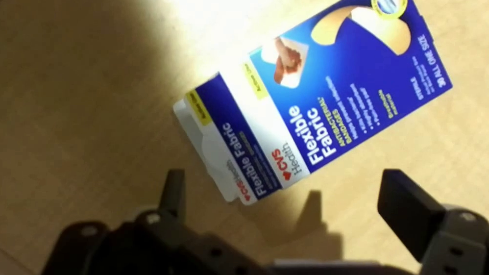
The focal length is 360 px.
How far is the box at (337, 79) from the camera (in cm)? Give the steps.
True size ≈ 13.5 cm
Edges: (201, 157), (428, 28)
Size in the image = √((428 - 201)² + (157 - 28)²) = 261 px
Depth = focal length × true size / size in the image = 360 × 13.5 / 261 = 18.6 cm
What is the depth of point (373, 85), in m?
0.185
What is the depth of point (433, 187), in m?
0.235
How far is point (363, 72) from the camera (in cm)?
18.3
